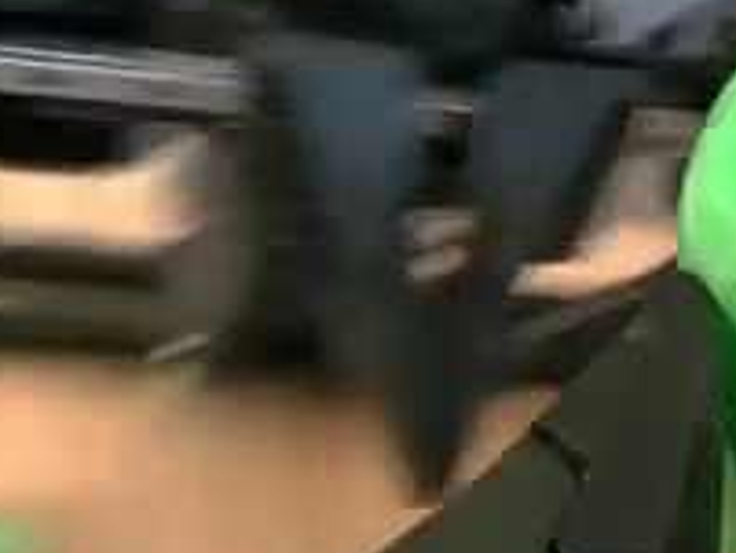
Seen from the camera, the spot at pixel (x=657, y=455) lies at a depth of 7.1 cm.
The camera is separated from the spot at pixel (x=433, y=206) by 22.1 cm.
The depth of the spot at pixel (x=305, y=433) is 59.8 cm.
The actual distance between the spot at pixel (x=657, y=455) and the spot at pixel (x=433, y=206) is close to 15.2 cm.
